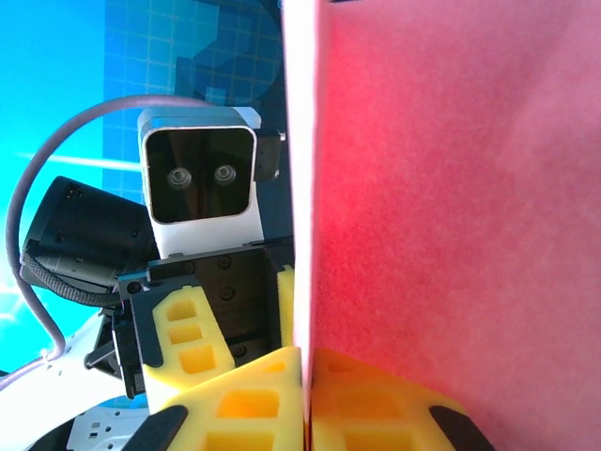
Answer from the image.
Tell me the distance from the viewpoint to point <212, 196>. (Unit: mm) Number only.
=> 159
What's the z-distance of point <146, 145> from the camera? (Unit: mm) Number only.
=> 134
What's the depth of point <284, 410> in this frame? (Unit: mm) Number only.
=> 62
